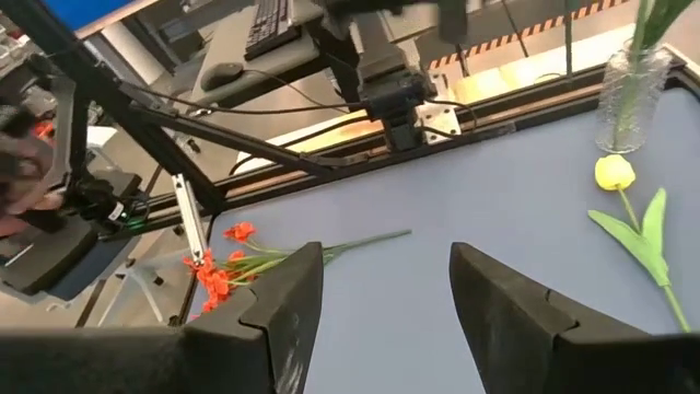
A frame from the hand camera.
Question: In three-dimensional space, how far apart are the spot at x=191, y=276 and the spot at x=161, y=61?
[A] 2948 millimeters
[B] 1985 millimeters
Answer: [A]

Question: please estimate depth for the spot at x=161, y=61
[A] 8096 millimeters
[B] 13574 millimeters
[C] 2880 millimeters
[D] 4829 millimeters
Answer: [C]

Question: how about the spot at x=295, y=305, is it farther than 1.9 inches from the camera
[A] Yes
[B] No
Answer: [A]

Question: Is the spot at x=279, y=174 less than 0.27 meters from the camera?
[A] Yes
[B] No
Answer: [B]

